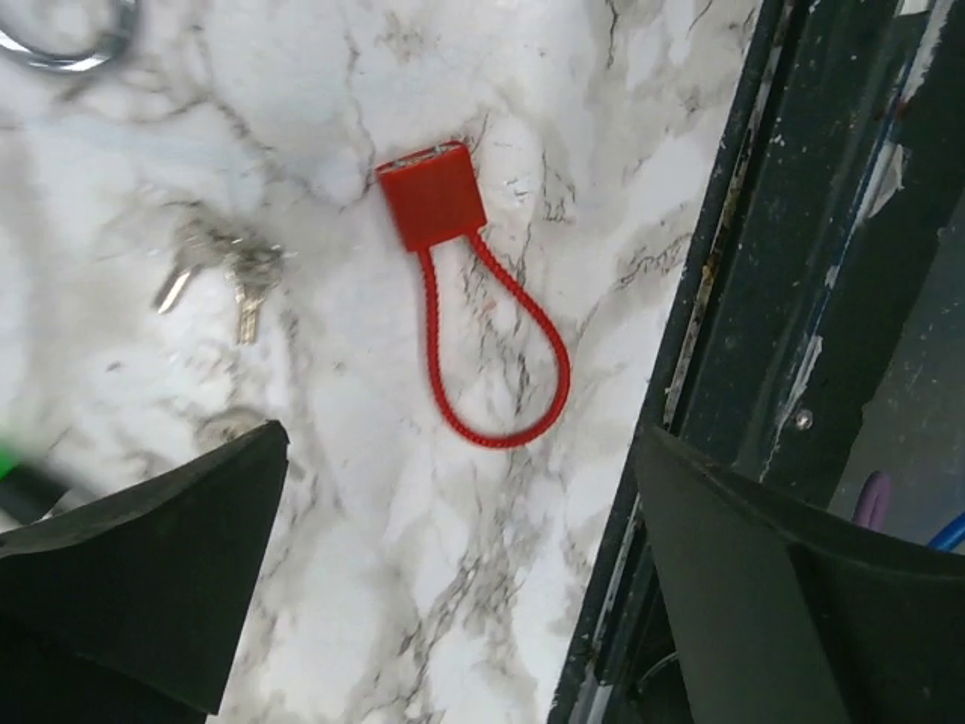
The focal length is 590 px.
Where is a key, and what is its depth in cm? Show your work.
Pixel: (252, 260)
Edge pixels: (250, 342), (257, 241)
Size in the image = sqrt((257 - 250)**2 + (342 - 241)**2) = 101 px
Actual size ~ 3.9 cm
Depth = focal length * actual size / size in the image = 590 * 3.9 / 101 = 22.8 cm
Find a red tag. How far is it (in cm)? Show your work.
Pixel: (430, 189)
Edge pixels: (419, 153), (451, 239)
Size in the image = sqrt((451 - 419)**2 + (239 - 153)**2) = 92 px
Actual size ~ 3.2 cm
Depth = focal length * actual size / size in the image = 590 * 3.2 / 92 = 20.5 cm
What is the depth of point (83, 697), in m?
0.076
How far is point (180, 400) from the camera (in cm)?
23.2
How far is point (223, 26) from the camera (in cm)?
19.0
